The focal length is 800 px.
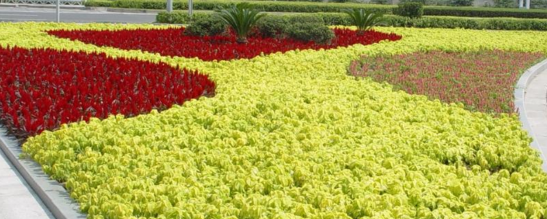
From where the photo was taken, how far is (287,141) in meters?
6.91

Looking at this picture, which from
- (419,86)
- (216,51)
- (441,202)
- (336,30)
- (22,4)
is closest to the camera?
(441,202)

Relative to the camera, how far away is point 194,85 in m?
9.62

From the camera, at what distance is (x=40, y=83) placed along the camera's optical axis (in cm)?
947

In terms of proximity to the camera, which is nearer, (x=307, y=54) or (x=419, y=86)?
(x=419, y=86)

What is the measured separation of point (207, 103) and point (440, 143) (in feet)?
8.77

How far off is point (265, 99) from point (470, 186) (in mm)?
3558

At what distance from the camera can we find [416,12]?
991 inches

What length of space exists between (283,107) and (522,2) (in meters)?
36.0

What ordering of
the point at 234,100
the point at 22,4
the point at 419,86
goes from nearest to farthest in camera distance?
the point at 234,100
the point at 419,86
the point at 22,4

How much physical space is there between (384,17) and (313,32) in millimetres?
3723

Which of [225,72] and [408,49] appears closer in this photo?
[225,72]

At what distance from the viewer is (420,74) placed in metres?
11.7

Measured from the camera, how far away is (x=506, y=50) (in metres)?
16.3

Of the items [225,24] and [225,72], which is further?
[225,24]

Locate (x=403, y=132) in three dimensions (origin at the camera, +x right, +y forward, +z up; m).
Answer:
(1.18, 7.29, -0.21)

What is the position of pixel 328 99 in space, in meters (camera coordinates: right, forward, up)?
(0.61, 8.95, 0.12)

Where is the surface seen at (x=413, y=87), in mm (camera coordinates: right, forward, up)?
(1810, 10392, 285)

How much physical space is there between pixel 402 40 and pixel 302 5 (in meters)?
15.8

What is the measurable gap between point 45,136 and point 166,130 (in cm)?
104

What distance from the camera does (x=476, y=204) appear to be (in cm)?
510

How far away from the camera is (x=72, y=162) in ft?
20.7

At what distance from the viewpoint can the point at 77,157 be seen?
6.41 m
